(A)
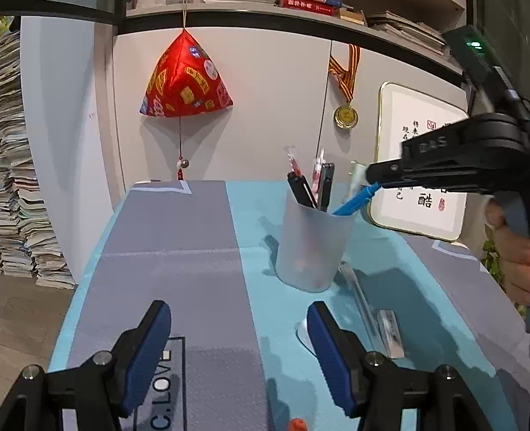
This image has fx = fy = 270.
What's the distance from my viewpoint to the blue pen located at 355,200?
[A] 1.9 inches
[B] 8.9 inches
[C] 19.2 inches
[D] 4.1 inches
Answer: [B] 8.9 inches
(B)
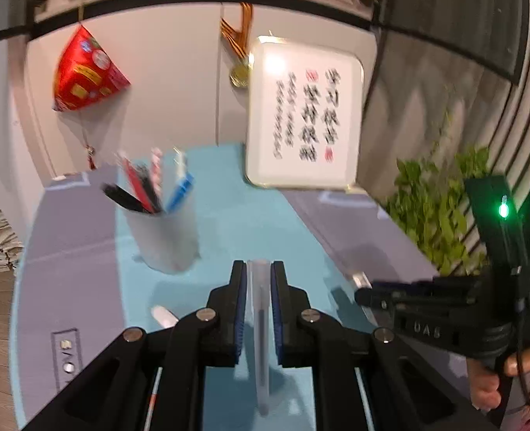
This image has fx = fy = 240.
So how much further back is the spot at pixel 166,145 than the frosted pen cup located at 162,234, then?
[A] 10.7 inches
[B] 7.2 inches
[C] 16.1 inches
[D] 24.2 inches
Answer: [C] 16.1 inches
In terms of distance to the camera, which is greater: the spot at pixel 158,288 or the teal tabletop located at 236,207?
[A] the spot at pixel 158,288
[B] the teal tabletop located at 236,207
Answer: [B] the teal tabletop located at 236,207
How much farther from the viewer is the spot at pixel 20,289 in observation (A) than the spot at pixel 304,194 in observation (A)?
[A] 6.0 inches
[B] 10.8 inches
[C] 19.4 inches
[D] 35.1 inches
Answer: [C] 19.4 inches
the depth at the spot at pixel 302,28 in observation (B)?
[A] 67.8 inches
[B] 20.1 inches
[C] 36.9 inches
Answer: [B] 20.1 inches
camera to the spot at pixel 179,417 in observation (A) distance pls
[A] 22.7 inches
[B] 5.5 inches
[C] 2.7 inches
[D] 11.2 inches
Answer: [B] 5.5 inches
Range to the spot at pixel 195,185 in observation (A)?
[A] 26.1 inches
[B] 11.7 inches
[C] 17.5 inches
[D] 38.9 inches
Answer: [C] 17.5 inches
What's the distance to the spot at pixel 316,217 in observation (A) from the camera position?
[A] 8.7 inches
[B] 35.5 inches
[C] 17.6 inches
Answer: [A] 8.7 inches
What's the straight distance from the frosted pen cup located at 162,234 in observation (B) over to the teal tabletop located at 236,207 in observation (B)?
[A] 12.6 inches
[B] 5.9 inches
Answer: [B] 5.9 inches
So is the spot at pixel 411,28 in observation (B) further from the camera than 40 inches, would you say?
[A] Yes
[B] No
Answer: [B] No
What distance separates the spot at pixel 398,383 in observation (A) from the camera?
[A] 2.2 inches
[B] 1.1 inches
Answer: [A] 2.2 inches
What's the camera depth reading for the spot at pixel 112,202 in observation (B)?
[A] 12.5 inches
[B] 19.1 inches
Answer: [A] 12.5 inches
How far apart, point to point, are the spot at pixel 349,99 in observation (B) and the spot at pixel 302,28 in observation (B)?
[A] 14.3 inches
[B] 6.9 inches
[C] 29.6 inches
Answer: [A] 14.3 inches
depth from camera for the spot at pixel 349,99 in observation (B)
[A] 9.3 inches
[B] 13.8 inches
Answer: [B] 13.8 inches
